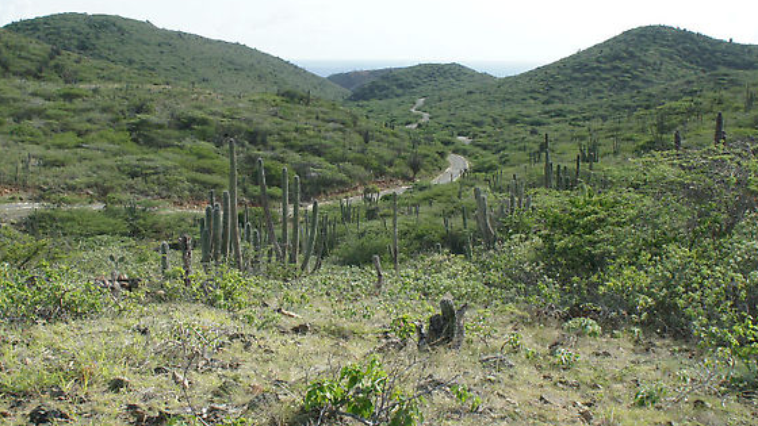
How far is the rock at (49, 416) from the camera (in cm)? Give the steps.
Opposite edges: (28, 420), (68, 414)
Physical size ≈ 31.3 cm
Size in pixels = √((68 - 28)² + (420 - 414)²) = 40 px
Focal length ≈ 650 px
Depth = focal length × physical size / size in pixels = 650 × 31.3 / 40 = 508.6 cm
